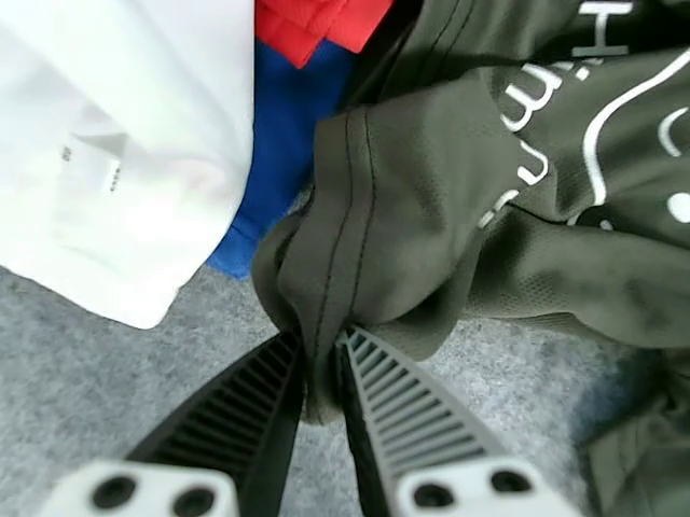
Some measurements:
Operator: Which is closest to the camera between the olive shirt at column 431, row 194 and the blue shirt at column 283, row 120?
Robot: The olive shirt, I think.
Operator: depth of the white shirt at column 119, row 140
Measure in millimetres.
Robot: 139 mm from the camera.
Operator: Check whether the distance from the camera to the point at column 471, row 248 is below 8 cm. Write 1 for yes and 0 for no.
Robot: 0
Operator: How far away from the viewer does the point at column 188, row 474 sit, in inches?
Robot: I'd say 2.9 in.
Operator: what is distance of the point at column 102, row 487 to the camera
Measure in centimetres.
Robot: Roughly 7.0 cm.
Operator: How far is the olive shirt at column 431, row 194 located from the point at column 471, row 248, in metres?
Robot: 0.024 m
